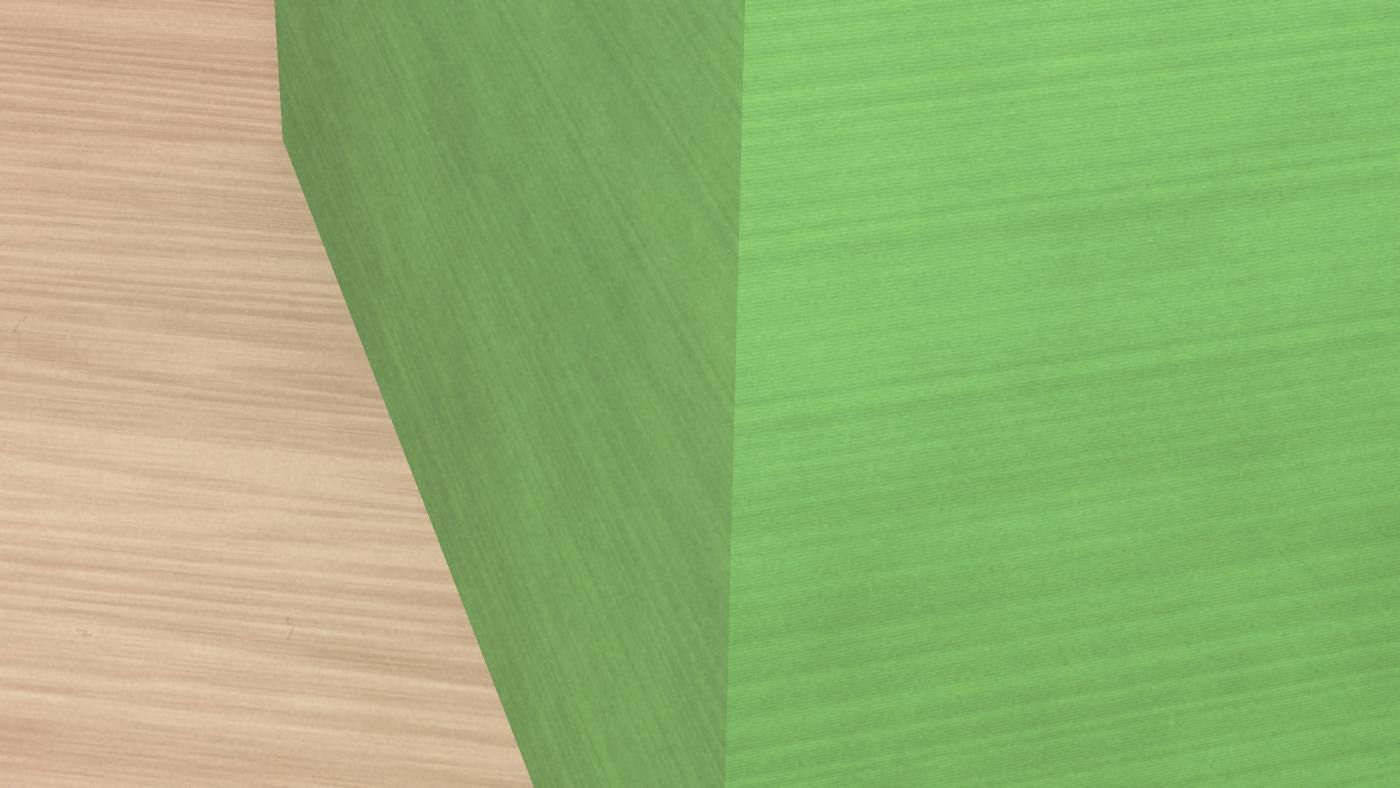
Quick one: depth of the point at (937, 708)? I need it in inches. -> About 17.6 inches from the camera.
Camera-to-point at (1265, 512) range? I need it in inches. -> It's 17.5 inches away.
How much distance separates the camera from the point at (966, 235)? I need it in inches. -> Roughly 16.0 inches.
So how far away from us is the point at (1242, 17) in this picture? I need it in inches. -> 15.7 inches.
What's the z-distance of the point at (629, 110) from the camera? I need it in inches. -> The depth is 17.4 inches.
